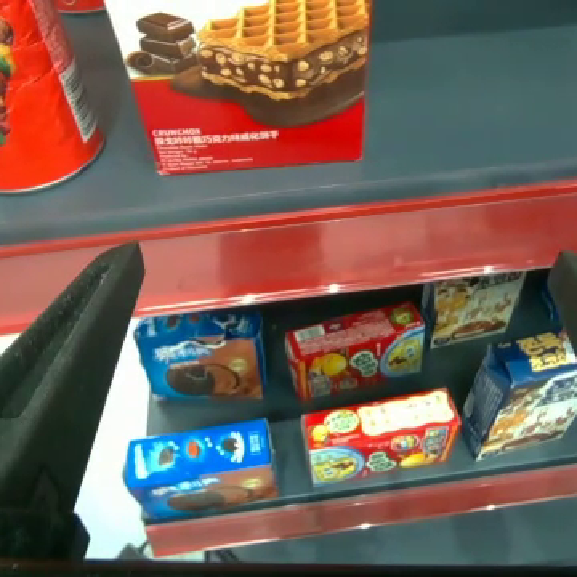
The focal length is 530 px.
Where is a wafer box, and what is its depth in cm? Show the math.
Position in the image: (246, 66)
Edge pixels: (133, 87), (364, 87)
Size in pixels = 364 - 133 = 231 px
True size: about 9.3 cm
Distance = focal length * true size / size in pixels = 530 * 9.3 / 231 = 21.3 cm
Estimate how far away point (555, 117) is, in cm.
26.2
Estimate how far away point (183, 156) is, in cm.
23.4
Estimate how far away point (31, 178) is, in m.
0.233
